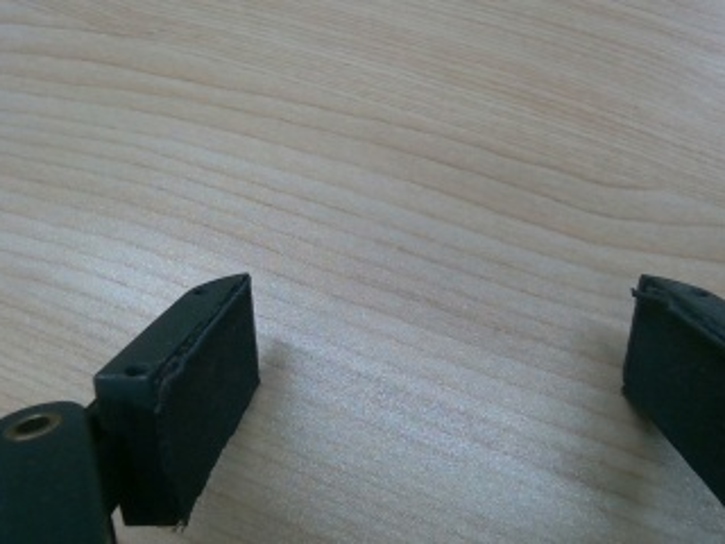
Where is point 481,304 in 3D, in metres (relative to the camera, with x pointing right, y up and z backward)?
(0.027, -0.007, -0.109)

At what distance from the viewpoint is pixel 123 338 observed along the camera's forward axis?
0.362ft

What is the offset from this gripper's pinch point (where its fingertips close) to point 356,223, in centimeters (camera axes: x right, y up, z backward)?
(-1.8, 1.8, -1.0)

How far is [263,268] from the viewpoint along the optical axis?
117 millimetres

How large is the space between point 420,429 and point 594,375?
0.127ft

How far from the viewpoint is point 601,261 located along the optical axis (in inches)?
4.43

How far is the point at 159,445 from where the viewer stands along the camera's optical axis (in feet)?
0.206

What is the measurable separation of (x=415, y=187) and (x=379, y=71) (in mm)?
45

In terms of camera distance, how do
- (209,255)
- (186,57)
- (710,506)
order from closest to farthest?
(710,506) < (209,255) < (186,57)

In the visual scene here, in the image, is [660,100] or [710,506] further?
[660,100]

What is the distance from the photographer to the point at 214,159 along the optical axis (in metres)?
0.134

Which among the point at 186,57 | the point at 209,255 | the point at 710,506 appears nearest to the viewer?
the point at 710,506

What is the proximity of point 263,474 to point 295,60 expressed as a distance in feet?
0.387

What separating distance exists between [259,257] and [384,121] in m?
0.053

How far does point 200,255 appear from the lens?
0.120 m

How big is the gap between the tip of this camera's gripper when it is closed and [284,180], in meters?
0.051

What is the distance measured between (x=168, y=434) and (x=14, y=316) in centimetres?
7.4

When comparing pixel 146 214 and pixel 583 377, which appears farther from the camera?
pixel 146 214

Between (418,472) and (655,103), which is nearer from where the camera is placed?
(418,472)

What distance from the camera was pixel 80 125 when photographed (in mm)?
143

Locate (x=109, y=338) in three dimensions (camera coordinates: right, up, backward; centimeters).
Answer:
(-5.4, -1.4, -11.1)

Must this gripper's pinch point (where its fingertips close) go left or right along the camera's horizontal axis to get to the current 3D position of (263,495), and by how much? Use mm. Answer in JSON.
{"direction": "left", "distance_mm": 35}

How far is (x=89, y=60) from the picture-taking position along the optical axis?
0.513 ft

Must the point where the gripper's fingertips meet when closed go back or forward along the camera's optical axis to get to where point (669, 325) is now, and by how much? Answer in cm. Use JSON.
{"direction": "back", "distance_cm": 3.9}

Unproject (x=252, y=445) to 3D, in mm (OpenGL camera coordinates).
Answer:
(-21, -34, -98)

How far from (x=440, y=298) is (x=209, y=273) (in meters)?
0.054

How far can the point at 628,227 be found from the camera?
0.116 metres
